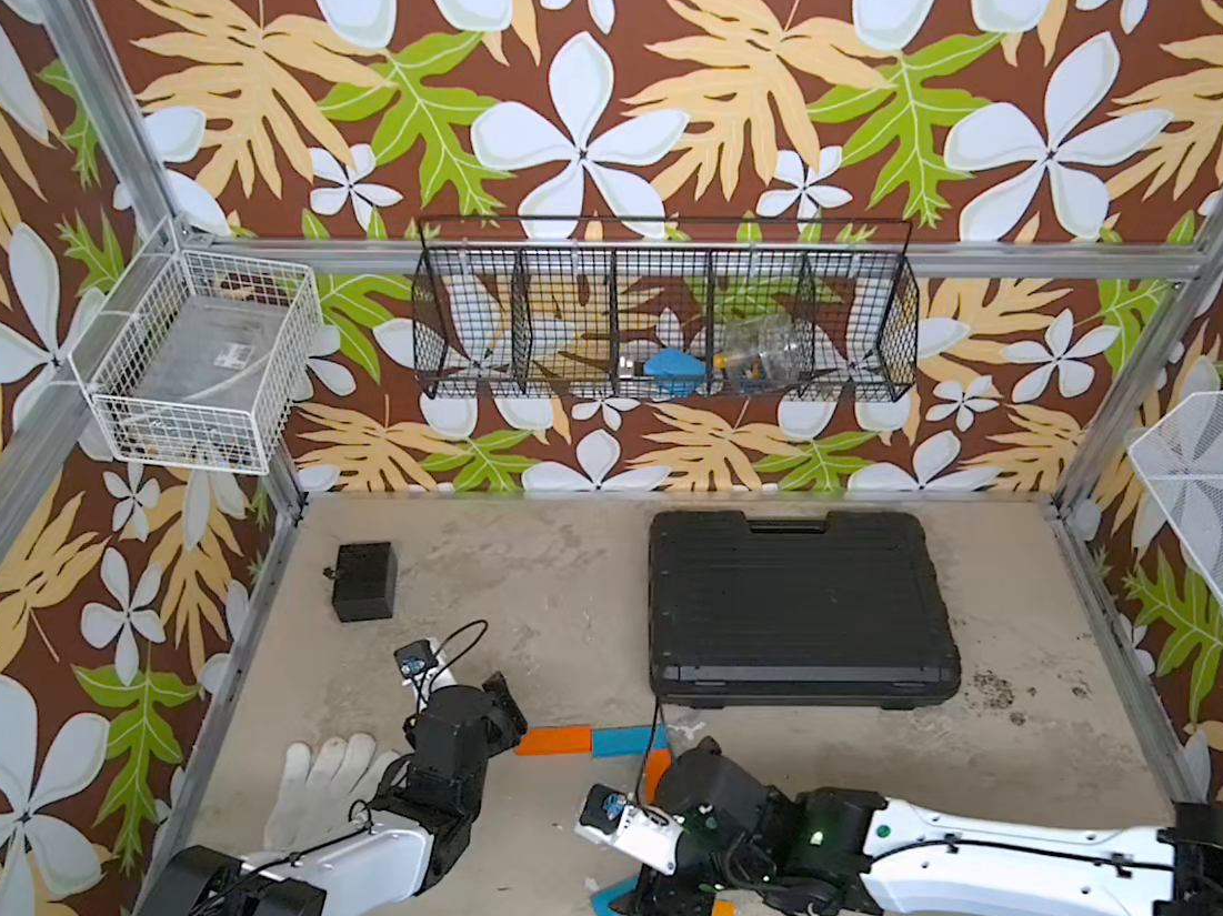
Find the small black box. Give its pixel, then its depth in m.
(363, 575), 1.087 m
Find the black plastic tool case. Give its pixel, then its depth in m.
(843, 607), 1.008 m
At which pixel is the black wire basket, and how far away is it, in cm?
(544, 306), 98.1 cm
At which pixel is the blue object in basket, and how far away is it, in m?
(677, 371), 0.964 m
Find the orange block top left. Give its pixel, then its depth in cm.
(552, 740), 98.5 cm
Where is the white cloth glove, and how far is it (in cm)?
(316, 792), 92.7 cm
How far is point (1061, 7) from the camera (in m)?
0.773
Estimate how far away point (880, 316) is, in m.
0.994
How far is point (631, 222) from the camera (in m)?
0.929
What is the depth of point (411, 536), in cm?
119.1
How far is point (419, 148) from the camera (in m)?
0.867
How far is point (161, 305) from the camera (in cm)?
88.5
